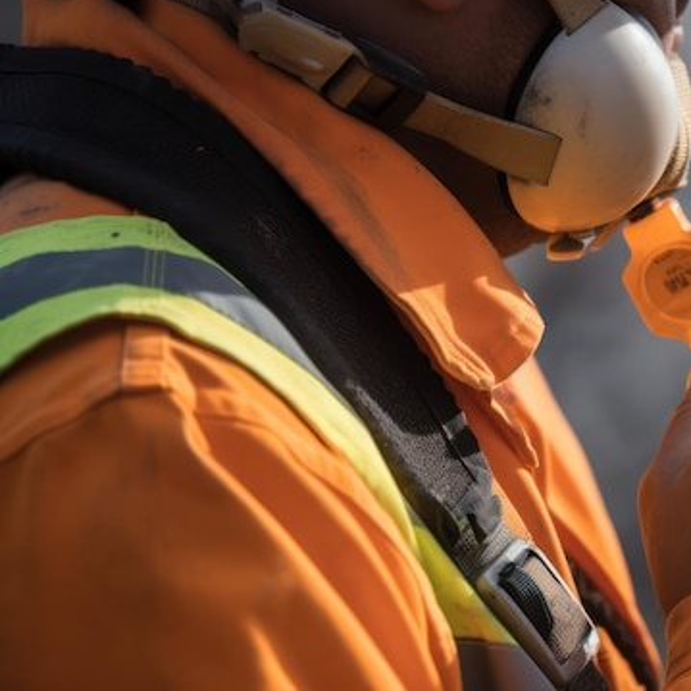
Q1. How wide do my fingers need to spread to hold the respirator head strap at 389,89, in centimeters? Tell me briefly.
A1. Probably around 2.3 cm.

Q2. What's the camera's distance to the respirator head strap at 389,89, in centimeters? Tell me briefly.
A2. Looks like 83.1 cm.

Q3. What depth would a depth sensor at the camera report for the orange plastic tool at 688,283, in centimeters? Tell me briefly.
A3. It's roughly 96.2 cm from the lens.

Q4. what depth is the jacket collar at 330,176 at
Answer in centimeters. Tell me briefly.
A4. 80.7 cm, roughly.

